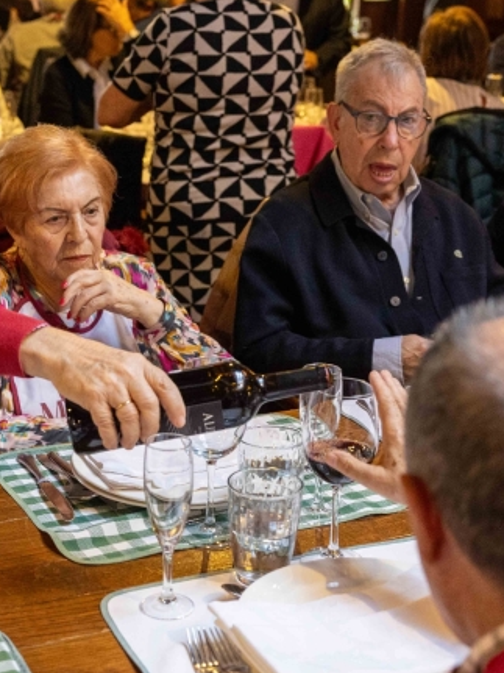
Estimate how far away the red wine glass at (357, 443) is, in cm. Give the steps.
Opposite edges: (320, 395), (343, 556)
Real span across the view ≈ 22.4 cm
Apparent span = √((343 - 320)² + (556 - 395)²) = 163 px
Focal length ≈ 1120 px
Depth = focal length × real span / apparent span = 1120 × 22.4 / 163 = 153.9 cm
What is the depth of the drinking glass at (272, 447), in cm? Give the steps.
Opposite edges: (239, 457), (305, 457)
Real span across the view ≈ 9.3 cm
Apparent span = 305 - 239 = 66 px
Depth = focal length × real span / apparent span = 1120 × 9.3 / 66 = 157.8 cm
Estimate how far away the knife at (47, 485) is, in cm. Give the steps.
Opposite edges: (21, 453), (71, 520)
Real span across the view ≈ 13.0 cm
Apparent span = √((71 - 21)² + (520 - 453)²) = 84 px
Depth = focal length × real span / apparent span = 1120 × 13.0 / 84 = 173.3 cm
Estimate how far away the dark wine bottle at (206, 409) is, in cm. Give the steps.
Opposite edges: (68, 428), (339, 373)
Real span across the view ≈ 40.2 cm
Apparent span = √((339 - 68)² + (428 - 373)²) = 277 px
Depth = focal length × real span / apparent span = 1120 × 40.2 / 277 = 162.5 cm
